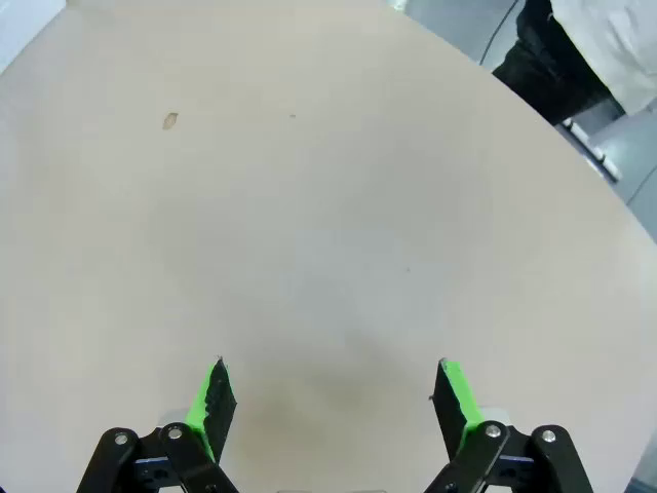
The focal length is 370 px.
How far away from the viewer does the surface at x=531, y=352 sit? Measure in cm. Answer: 26.9 centimeters
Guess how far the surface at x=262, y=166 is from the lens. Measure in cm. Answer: 26.4 centimeters
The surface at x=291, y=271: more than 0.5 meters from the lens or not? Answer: no
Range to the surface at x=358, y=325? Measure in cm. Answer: 25.4 centimeters
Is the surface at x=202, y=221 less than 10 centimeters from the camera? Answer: no
